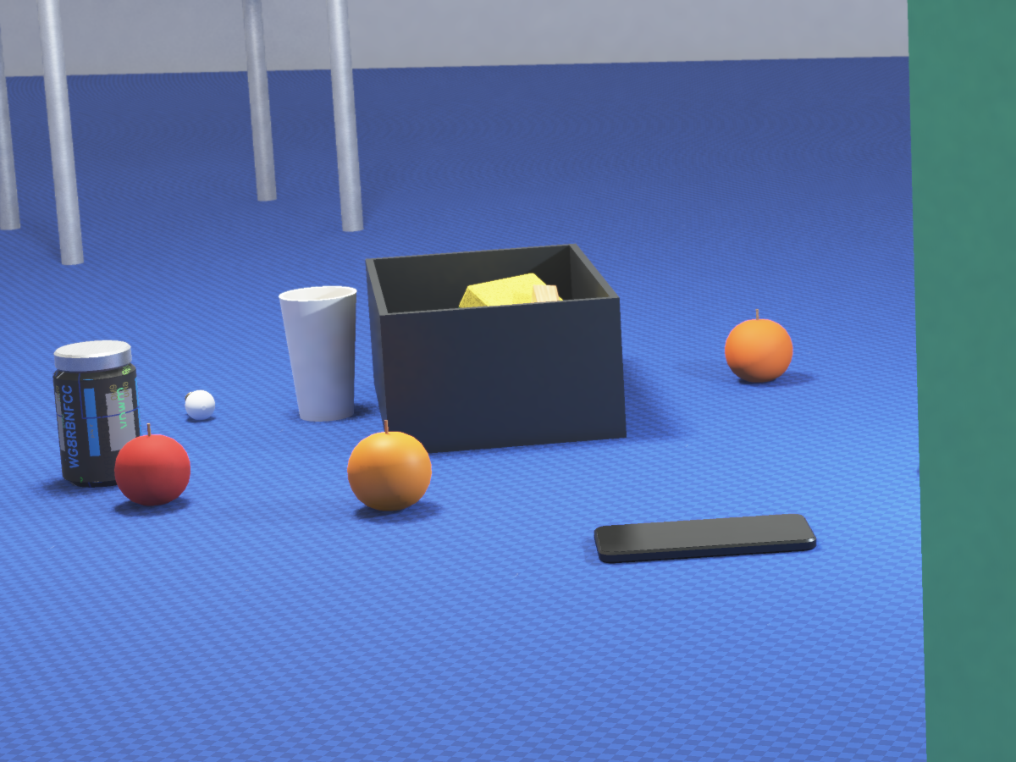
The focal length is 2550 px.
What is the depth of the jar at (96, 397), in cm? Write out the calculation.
Real size ≈ 12.0 cm
Opposite edges: (91, 341), (105, 486)
Size in the image = √((105 - 91)² + (486 - 341)²) = 146 px
Distance = focal length × real size / size in the image = 2550 × 12.0 / 146 = 209.6 cm
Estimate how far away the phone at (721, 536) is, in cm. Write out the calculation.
Real size ≈ 15.3 cm
Opposite edges: (596, 545), (812, 531)
Size in the image = √((812 - 596)² + (545 - 531)²) = 216 px
Distance = focal length × real size / size in the image = 2550 × 15.3 / 216 = 180.6 cm
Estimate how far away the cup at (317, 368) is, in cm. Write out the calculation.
Real size ≈ 12.5 cm
Opposite edges: (317, 287), (317, 421)
Size in the image = 421 - 287 = 134 px
Distance = focal length × real size / size in the image = 2550 × 12.5 / 134 = 237.9 cm
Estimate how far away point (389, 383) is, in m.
2.115
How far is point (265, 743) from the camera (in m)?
1.461
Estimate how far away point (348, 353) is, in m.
2.267
